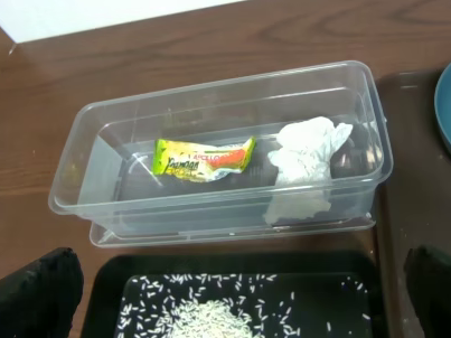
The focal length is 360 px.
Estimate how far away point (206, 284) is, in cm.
36.6
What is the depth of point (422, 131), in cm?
40.5
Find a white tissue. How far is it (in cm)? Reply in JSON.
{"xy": [311, 138], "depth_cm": 39.3}
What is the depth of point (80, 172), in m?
0.39
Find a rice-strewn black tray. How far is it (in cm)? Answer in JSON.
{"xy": [317, 281], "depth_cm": 34.3}
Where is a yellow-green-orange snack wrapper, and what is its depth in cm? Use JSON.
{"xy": [195, 162], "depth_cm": 42.5}
